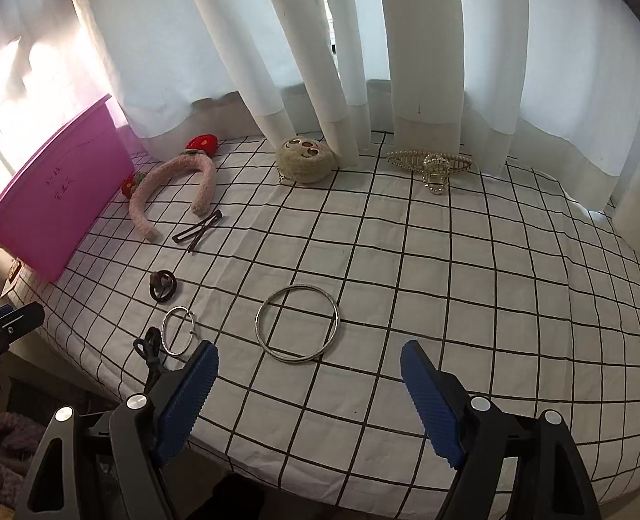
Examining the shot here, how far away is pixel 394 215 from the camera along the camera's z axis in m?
0.288

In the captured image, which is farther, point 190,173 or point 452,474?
point 190,173

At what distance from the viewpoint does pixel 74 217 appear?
0.347 m

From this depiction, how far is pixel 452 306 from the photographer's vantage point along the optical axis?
21.8cm

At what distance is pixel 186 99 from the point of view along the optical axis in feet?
1.318

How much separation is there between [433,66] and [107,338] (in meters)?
0.463

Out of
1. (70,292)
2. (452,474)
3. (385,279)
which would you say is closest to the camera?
(452,474)

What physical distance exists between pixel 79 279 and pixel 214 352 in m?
0.388

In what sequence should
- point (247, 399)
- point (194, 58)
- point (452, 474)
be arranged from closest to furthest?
point (452, 474), point (247, 399), point (194, 58)

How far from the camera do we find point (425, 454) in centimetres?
15.3

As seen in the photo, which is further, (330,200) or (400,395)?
(330,200)

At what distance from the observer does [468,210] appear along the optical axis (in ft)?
0.915

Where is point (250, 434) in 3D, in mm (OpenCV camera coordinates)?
(-52, 132, 178)

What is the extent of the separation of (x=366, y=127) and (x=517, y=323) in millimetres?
293

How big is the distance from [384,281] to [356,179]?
14.7cm

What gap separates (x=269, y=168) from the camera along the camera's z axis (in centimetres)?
36.9

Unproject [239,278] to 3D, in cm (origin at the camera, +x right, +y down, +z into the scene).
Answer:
(-7.9, 1.8, 26.6)

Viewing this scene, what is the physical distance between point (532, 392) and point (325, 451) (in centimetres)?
17.3

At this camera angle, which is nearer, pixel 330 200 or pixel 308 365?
pixel 308 365

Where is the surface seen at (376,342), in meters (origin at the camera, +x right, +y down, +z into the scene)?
(0.045, 0.065, 0.211)

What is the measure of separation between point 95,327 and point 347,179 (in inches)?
14.36

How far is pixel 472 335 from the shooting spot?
0.200 metres

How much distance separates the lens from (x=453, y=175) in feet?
1.042
